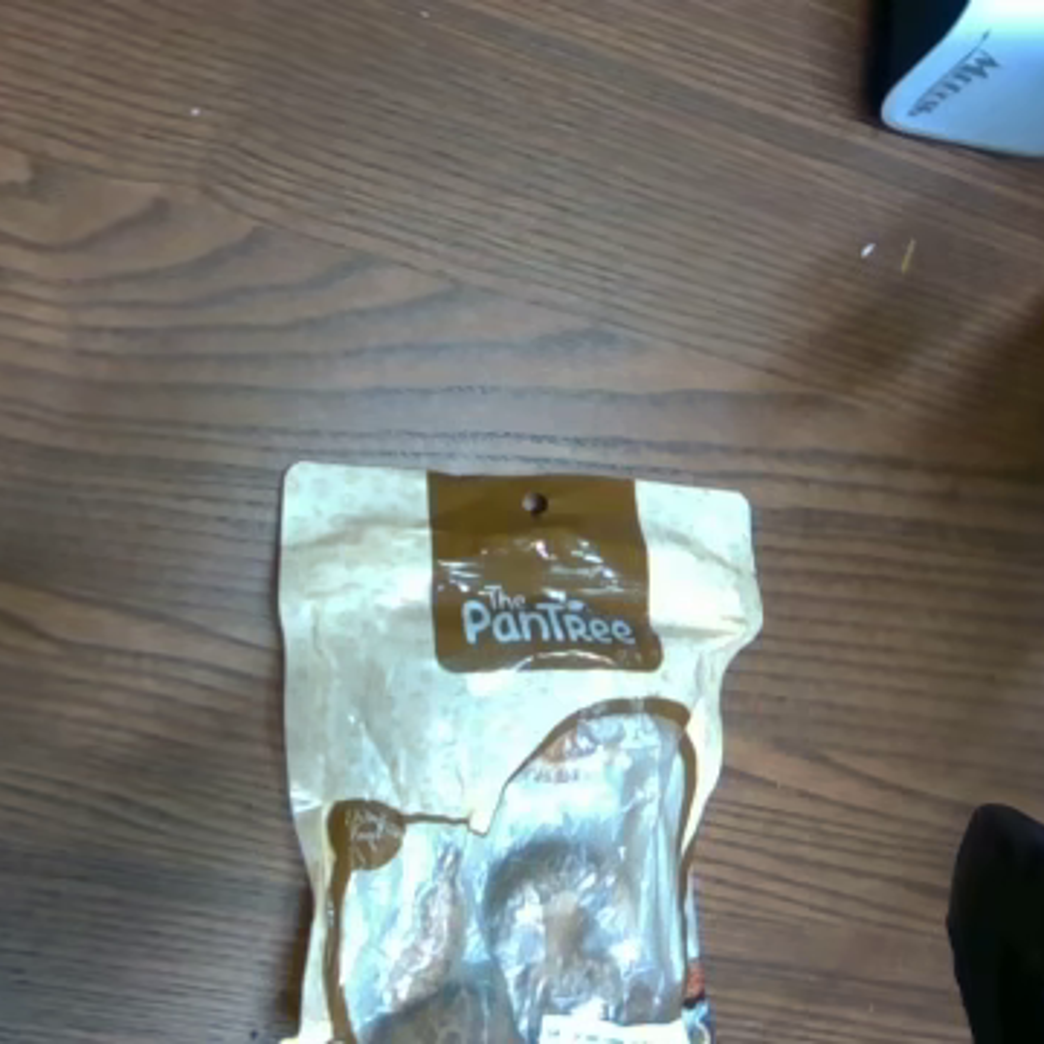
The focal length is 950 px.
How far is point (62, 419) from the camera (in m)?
0.27
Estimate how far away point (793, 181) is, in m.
0.33
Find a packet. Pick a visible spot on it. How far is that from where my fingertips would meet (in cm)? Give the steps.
Where the fingertips would meet: pixel (433, 858), depth ≈ 9.5 cm
Packet: pixel (517, 610), depth ≈ 29.4 cm
Ahead = object depth - fingertip depth = 29.4 - 9.5 = 19.9 cm
Right of the fingertips ≈ 2.4 cm
Down from the fingertips ≈ -0.7 cm
Distance = sqrt(ahead^2 + right^2 + down^2) = sqrt(19.9^2 + 2.4^2 + (-0.7)^2) = 20.1 cm
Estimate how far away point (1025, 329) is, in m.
0.35
